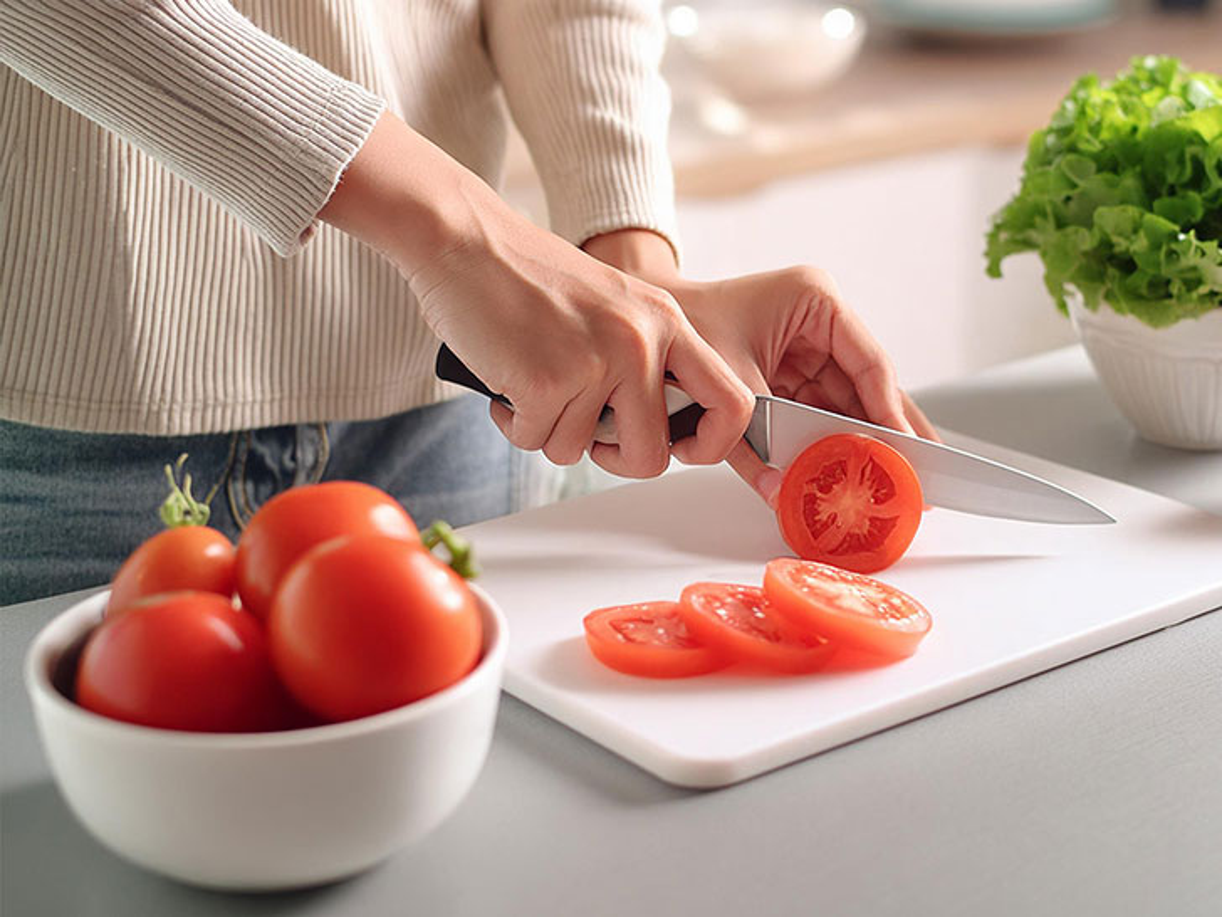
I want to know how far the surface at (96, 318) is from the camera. Somewhere near 1.149 metres.
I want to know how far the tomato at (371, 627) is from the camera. Somewhere near 0.738 metres.
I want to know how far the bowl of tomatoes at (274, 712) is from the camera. Somewhere near 0.758 metres.
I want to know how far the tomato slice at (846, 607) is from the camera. Somewhere near 0.934 metres.
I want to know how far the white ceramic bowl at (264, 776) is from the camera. Somewhere near 0.731 metres.
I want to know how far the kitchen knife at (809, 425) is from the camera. Somewhere near 1.097 metres.
